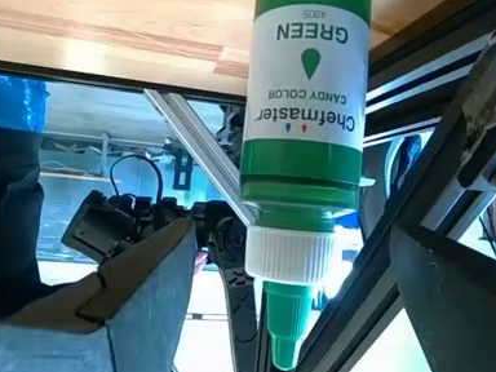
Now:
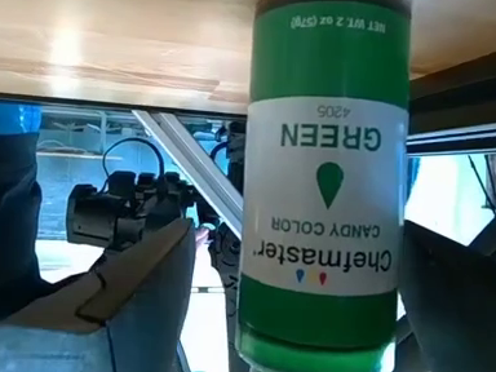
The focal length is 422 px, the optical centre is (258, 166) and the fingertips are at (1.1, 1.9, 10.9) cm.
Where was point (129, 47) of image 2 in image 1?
[148, 0]
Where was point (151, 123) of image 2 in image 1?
[162, 103]
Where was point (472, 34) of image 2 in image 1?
out of view
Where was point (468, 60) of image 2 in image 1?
[417, 17]
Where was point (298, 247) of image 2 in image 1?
[287, 108]
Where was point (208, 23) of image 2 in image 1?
out of view
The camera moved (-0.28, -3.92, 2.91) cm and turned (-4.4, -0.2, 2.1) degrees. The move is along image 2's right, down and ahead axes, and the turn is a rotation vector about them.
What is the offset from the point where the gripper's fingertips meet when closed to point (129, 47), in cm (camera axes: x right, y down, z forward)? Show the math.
In image 1: (148, 0)
Lens distortion: small
Without the rotation = (148, 0) rotated by (4.4, 0.2, -2.1) degrees = (139, -34)
Shift in y = -34 - 47 = -81 px
Pixels from centre = -34 - 166 = -200 px
Depth = (focal length * move down - pixels from centre * move ahead) / shift = (422 * (-3.92) - (-200) * 2.91) / (-81) = (-1654.24 - (-582)) / (-81) = -1072.24 / (-81) = 13.2 cm
Right of the camera = (x - centre x) * depth / focal length = (129 - 258) * 13.2 / 422 = -4.0 cm
Down from the camera = (y - centre y) * depth / focal length = (47 - 166) * 13.2 / 422 = -3.7 cm
From the fingertips = (right, down, depth) - fingertips = (-4.0, -3.7, 13.2) - (1.1, 1.9, 10.9) = (-5.1, -5.6, 2.3) cm
Between the fingers? no
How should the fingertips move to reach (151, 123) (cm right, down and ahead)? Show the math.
In image 1: (162, 103)
Lens distortion: small
Without the rotation = (162, 103) rotated by (4.4, 0.2, -2.1) degrees = (159, 73)
Shift in y = 73 - 123 = -50 px
Pixels from centre = 73 - 166 = -93 px
Depth = (focal length * move down - pixels from centre * move ahead) / shift = (422 * (-3.92) - (-93) * 2.91) / (-50) = (-1654.24 - (-270.63)) / (-50) = -1383.61 / (-50) = 27.7 cm
Right of the camera = (x - centre x) * depth / focal length = (151 - 258) * 27.7 / 422 = -7.0 cm
Down from the camera = (y - centre y) * depth / focal length = (123 - 166) * 27.7 / 422 = -2.8 cm
From the fingertips = (right, down, depth) - fingertips = (-7.0, -2.8, 27.7) - (1.1, 1.9, 10.9) = (-8.1, -4.7, 16.8) cm
Between the fingers? no
